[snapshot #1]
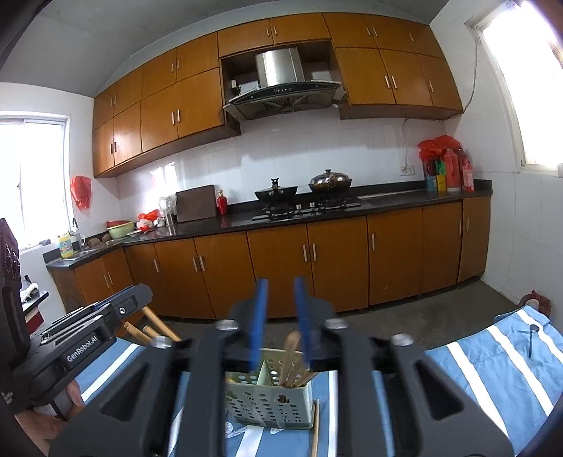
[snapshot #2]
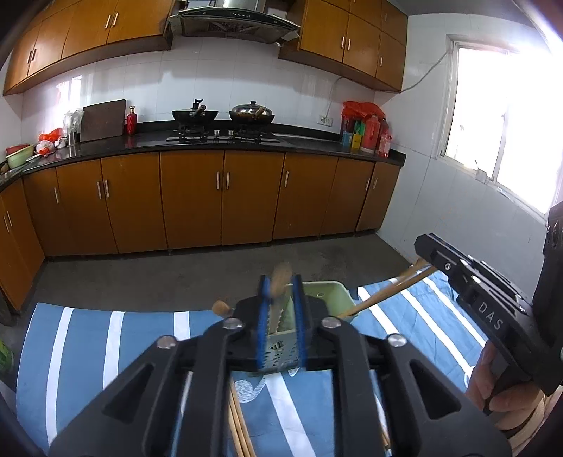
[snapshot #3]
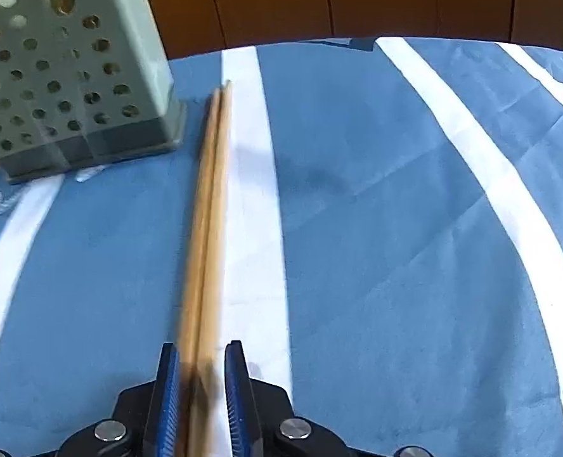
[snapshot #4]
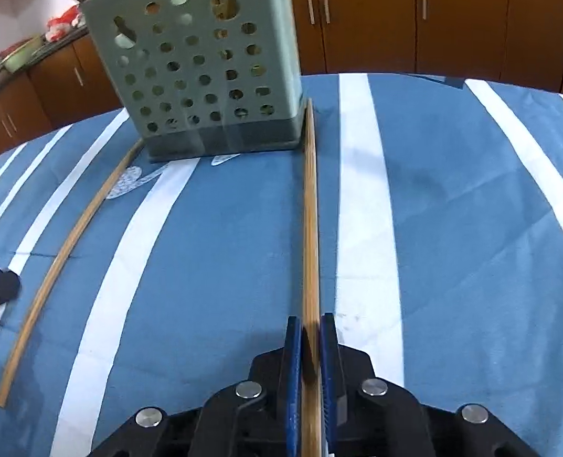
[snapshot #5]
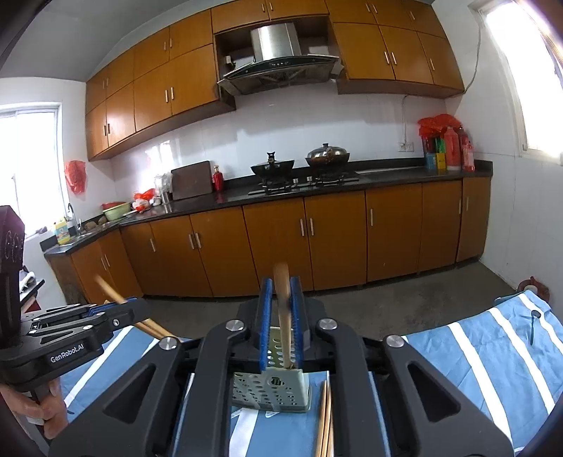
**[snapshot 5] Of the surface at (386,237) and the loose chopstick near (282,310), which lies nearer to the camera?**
The loose chopstick near (282,310).

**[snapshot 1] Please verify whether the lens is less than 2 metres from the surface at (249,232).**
Yes.

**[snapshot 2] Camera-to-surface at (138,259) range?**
Roughly 1.25 metres.

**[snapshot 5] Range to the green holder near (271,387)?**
Roughly 0.22 metres.

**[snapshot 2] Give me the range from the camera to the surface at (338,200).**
Roughly 1.66 metres.

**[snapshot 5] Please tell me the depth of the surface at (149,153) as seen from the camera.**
Roughly 1.84 metres.

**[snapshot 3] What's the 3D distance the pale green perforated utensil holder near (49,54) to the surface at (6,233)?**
Roughly 0.11 metres.

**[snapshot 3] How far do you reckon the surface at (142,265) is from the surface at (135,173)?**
Roughly 0.07 metres.

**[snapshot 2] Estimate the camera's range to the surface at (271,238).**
Roughly 1.63 metres.

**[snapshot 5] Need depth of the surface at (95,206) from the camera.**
Roughly 1.67 metres.

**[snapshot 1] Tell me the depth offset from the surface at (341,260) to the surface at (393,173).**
Roughly 0.37 metres.

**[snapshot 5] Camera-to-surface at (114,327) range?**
Roughly 0.11 metres.

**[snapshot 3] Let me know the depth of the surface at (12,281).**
Roughly 0.16 metres.

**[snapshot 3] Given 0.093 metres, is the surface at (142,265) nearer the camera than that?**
No.

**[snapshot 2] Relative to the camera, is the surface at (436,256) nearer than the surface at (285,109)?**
Yes.

